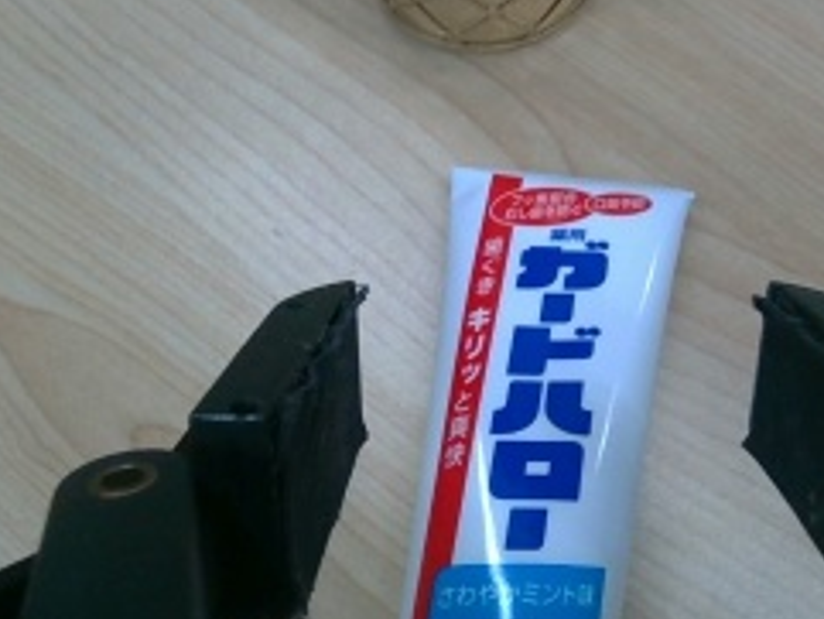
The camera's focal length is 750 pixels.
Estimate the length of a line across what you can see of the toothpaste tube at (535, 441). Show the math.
Real span ≈ 4.2 cm
Edge pixels: (433, 429), (640, 455)
Apparent span = sqrt((640 - 433)^2 + (455 - 429)^2) = 209 px
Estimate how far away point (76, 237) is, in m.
0.197
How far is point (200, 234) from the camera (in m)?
0.197
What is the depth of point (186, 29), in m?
0.222
